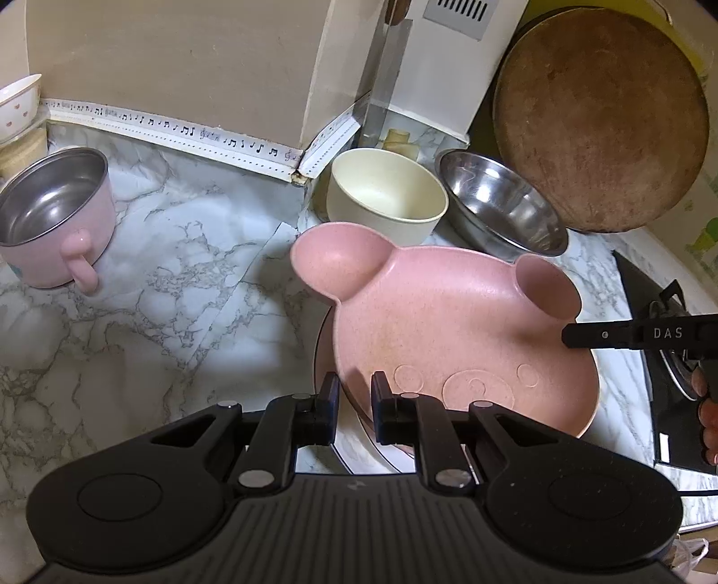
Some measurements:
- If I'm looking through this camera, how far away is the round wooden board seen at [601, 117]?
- 31.2 cm
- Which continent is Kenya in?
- Kenya is in Africa.
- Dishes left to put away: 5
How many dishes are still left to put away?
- There are 5 dishes left to put away.
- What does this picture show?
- A black gripper is over a marble-patterned kitchen counter with a pink animal-shaped plate, some bowls, a mug and a large round brown board.
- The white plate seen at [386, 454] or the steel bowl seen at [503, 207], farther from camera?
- the steel bowl
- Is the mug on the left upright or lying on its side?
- The mug is upright.
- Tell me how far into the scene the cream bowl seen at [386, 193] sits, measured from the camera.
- 34.4 cm
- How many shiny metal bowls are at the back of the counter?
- One metal bowl.
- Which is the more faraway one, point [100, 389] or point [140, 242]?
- point [140, 242]
